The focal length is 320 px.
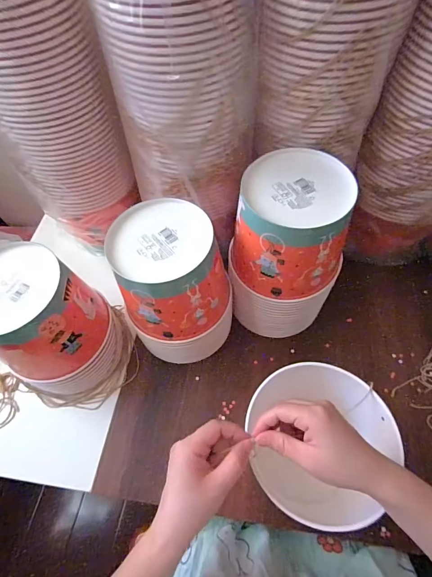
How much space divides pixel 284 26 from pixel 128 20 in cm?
14.8

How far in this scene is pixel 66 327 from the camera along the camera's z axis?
40.7cm

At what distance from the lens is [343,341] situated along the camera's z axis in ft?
1.791

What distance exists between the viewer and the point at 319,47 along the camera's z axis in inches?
12.60

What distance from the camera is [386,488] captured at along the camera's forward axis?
0.908 feet

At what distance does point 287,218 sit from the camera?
35.4cm

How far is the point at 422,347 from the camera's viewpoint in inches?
20.98

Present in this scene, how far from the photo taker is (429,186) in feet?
1.408

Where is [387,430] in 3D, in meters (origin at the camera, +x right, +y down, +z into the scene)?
(0.188, 0.155, 0.354)

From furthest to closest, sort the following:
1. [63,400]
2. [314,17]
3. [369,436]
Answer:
[63,400] → [369,436] → [314,17]

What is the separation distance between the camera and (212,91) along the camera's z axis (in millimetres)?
348

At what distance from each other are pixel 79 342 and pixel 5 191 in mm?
852

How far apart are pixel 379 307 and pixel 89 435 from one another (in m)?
0.523

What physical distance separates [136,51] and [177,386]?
0.438m

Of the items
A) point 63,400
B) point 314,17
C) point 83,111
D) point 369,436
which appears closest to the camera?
point 314,17

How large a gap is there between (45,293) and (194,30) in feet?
1.031

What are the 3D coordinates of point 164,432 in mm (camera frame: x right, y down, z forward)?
(-78, 217, 487)

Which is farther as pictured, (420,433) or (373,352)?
(373,352)

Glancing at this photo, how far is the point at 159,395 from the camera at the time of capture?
51.2 centimetres

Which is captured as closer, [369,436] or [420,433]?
[369,436]

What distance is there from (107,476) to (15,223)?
0.961 metres

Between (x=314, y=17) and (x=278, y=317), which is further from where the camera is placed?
(x=278, y=317)

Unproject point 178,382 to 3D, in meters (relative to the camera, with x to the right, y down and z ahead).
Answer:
(-0.060, 0.151, 0.523)
